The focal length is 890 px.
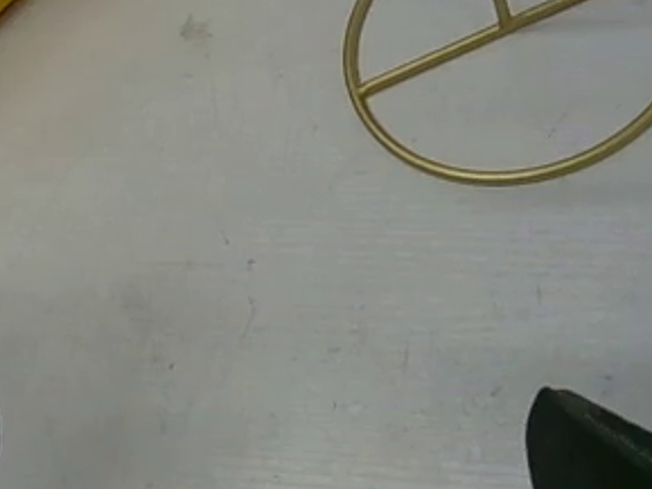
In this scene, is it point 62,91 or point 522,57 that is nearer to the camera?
point 522,57

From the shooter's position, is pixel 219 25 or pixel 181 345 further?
pixel 219 25

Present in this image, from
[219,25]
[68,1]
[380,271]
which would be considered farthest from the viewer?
[68,1]

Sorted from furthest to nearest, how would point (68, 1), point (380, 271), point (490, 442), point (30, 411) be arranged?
point (68, 1) > point (30, 411) > point (380, 271) > point (490, 442)

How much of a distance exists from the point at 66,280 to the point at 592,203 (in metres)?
0.23

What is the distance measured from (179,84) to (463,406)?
0.687 ft

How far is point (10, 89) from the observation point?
0.47m

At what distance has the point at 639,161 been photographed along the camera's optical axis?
0.34 metres

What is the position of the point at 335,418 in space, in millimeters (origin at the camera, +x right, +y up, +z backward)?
(3, -65, -333)

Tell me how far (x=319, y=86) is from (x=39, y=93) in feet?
0.52

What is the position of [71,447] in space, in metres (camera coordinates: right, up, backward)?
(-0.107, -0.086, -0.364)

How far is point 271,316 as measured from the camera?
359mm

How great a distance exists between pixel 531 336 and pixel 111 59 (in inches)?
10.05

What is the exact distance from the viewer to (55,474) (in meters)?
0.36

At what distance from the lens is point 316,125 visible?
39.0 cm

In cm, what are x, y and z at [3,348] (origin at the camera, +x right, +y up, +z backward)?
(-14.8, -4.8, -39.8)

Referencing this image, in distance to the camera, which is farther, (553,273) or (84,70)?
(84,70)

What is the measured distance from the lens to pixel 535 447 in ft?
0.48

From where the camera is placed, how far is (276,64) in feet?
1.35

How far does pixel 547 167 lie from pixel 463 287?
5.6cm

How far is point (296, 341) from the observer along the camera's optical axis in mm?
350

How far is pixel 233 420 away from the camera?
345 mm

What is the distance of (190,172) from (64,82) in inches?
4.03
